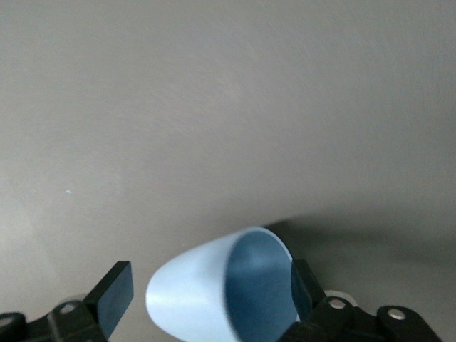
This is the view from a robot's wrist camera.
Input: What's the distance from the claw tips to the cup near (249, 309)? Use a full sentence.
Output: The separation between the fingertips and the cup near (249, 309) measures 4.9 cm.
